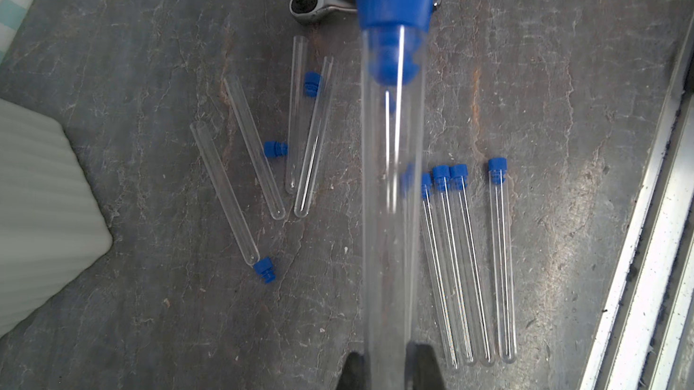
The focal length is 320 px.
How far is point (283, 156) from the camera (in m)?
0.315
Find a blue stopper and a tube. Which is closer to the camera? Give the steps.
Blue stopper: pixel (263, 266), depth: about 28.8 cm
Tube: pixel (232, 87), depth: about 33.4 cm
Comparison: 28.8 < 33.4
Closer: blue stopper
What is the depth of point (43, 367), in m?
0.319
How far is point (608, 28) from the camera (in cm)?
29.1
